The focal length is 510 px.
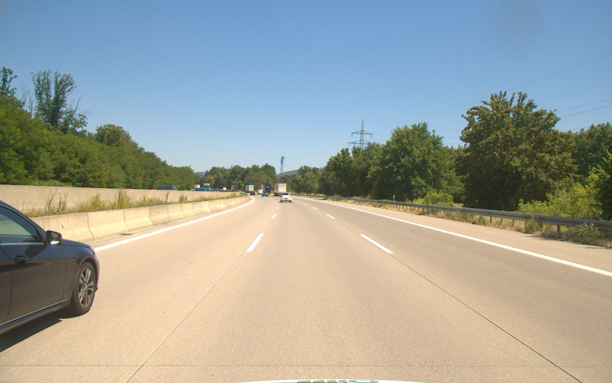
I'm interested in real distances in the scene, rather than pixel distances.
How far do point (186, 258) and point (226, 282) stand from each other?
3.41m

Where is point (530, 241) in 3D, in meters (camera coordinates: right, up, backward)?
(7.20, -1.65, -16.92)

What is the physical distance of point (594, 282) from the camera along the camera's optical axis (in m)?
8.95

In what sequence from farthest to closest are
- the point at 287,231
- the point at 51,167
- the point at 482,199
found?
the point at 51,167, the point at 482,199, the point at 287,231

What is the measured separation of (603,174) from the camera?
75.9ft

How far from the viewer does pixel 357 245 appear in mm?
15224

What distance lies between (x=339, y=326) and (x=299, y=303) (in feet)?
4.58

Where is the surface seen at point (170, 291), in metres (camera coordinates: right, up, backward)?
(-2.20, -1.54, -8.05)

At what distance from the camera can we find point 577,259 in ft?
40.4

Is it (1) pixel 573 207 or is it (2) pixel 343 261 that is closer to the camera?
(2) pixel 343 261

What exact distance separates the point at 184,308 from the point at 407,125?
65806 millimetres

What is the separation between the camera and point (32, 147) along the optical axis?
5734cm

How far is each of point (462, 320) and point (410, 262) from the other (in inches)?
205

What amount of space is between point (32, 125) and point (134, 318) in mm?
60128

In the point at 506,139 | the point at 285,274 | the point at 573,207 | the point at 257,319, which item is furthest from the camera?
the point at 506,139

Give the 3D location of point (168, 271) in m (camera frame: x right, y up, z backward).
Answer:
(-2.77, -1.53, -10.01)

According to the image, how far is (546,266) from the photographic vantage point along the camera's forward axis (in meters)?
11.1

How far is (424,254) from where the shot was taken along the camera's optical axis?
1282 cm

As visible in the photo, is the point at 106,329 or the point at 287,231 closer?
the point at 106,329

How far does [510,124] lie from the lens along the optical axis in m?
34.7

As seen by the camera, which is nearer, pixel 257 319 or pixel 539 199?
pixel 257 319

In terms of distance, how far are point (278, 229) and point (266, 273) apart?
1200 cm

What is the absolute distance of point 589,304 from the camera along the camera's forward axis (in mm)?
7199
